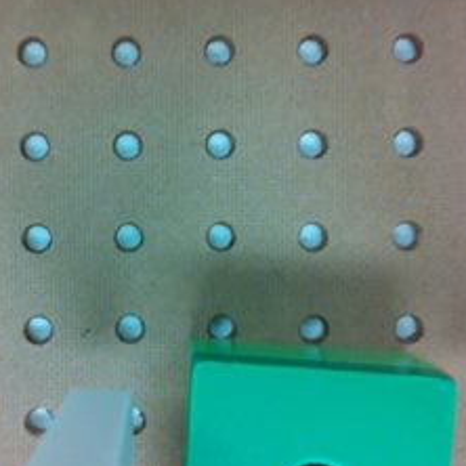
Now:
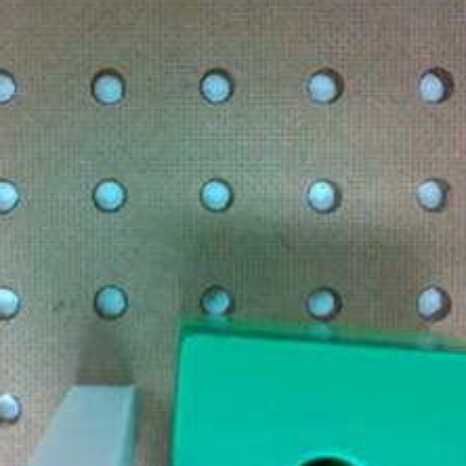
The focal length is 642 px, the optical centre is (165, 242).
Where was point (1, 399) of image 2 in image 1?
[36, 412]
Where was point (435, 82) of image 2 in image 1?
[407, 139]
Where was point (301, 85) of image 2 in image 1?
[291, 143]
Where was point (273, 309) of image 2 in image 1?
[270, 334]
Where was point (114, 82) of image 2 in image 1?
[132, 142]
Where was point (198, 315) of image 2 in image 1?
[205, 340]
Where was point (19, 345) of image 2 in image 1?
[52, 366]
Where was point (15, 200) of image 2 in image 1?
[48, 242]
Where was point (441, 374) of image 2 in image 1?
[409, 392]
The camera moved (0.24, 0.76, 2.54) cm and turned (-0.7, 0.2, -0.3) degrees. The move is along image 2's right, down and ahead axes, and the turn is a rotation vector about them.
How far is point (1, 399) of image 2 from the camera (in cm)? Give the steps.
Match in image 1: (36, 412)
Lens distortion: small
With the camera's turn undone = (36, 412) rotated by (0.7, -0.2, 0.3) degrees = (33, 403)
Shift in x = 33 − 1 = 32 px
Pixels from centre = 33 − 165 = -132 px
Depth = (focal length × move right − pixels from centre × move ahead) ÷ shift = (642 × 0.24 − (-132) × 2.54) ÷ 32 = (154.08 − (-335.28)) ÷ 32 = 489.36 ÷ 32 = 15.3 cm
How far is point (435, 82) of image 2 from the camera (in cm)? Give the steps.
Match in image 1: (407, 139)
Lens distortion: small
With the camera's turn undone = (407, 139) rotated by (0.7, -0.2, 0.3) degrees = (405, 132)
Shift in y = 132 − 82 = 50 px
Pixels from centre = 132 − 242 = -110 px
Depth = (focal length × move down − pixels from centre × move ahead) ÷ shift = (642 × 0.76 − (-110) × 2.54) ÷ 50 = (487.92 − (-279.4)) ÷ 50 = 767.32 ÷ 50 = 15.3 cm
